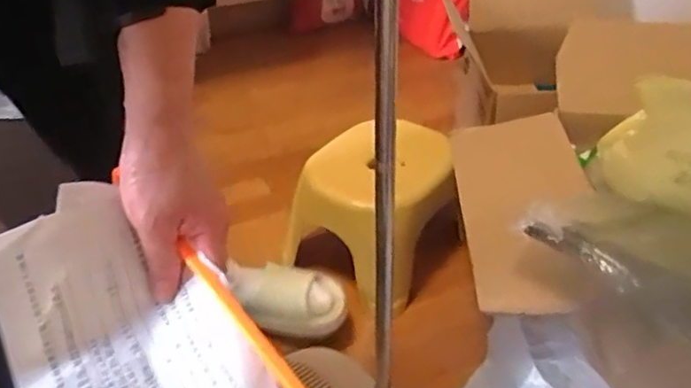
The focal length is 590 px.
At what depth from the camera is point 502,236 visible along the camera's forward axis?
67.8 cm

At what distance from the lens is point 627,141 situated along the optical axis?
2.194 ft

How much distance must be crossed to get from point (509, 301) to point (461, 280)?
27.1 cm

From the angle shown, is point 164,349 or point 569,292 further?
point 569,292

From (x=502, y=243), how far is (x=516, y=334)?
0.10 metres

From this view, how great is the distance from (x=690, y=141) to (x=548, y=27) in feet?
2.72

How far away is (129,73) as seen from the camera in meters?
0.36

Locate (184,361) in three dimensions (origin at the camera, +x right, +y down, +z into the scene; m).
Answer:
(-0.097, 0.100, 0.352)

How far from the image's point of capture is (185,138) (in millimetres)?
365

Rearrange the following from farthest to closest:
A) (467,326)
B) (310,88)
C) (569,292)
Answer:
(310,88) → (467,326) → (569,292)

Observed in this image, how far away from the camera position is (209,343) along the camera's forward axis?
1.160ft

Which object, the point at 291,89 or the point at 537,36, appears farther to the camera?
the point at 291,89

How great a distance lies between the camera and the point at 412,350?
92.5 cm

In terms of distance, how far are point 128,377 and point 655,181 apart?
0.58 meters

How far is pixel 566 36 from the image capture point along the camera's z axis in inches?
52.48

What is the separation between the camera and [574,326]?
66.3cm

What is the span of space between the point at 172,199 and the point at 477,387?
55.1cm

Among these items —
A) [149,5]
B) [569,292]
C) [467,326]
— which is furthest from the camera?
[467,326]

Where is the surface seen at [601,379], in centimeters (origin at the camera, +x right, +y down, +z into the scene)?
(25.0, 18.3, 64.9)

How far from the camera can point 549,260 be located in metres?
0.64

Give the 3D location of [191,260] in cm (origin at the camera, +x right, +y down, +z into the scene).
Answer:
(-10.0, 4.3, 37.7)

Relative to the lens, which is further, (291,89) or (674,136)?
(291,89)

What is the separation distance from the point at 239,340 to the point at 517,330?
1.373ft
